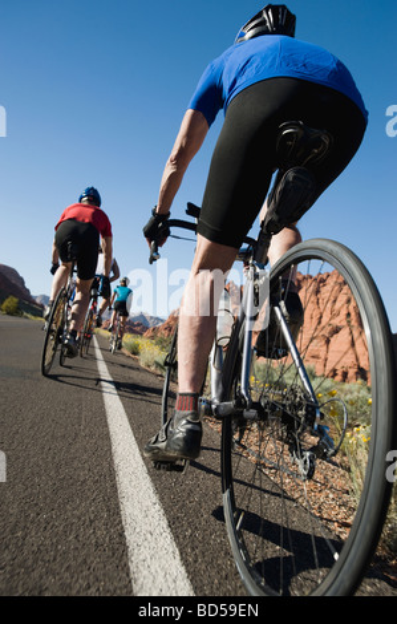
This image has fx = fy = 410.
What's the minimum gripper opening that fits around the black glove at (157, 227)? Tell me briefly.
Best guess: 0.3 feet.
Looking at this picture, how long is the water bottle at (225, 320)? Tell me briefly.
It measures roughly 0.6 feet.
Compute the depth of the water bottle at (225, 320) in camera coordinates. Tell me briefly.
I'd say 4.3 feet.
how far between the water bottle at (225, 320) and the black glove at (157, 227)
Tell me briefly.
Somewhere around 1.2 feet.
